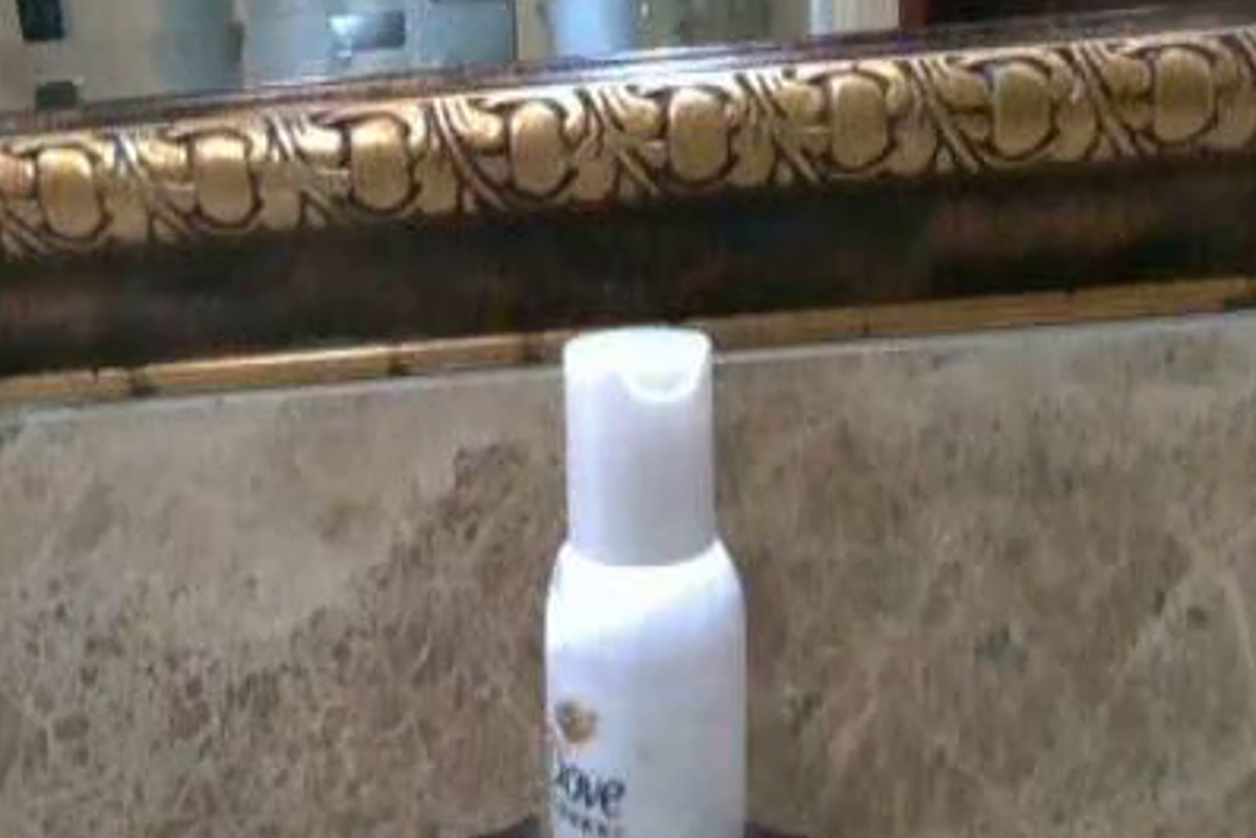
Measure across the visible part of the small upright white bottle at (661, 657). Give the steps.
Actual size ~ 3.7 cm
Edge pixels: (545, 657), (745, 657)
Size in pixels = 745 - 545 = 200 px
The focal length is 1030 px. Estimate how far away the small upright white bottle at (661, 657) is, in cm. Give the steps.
Depth = focal length * actual size / size in pixels = 1030 * 3.7 / 200 = 19.1 cm
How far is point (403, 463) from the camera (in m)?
0.281
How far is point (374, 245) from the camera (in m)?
0.267
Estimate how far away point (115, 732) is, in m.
0.295
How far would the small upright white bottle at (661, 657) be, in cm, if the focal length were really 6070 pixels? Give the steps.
Depth = focal length * actual size / size in pixels = 6070 * 3.7 / 200 = 112.3 cm
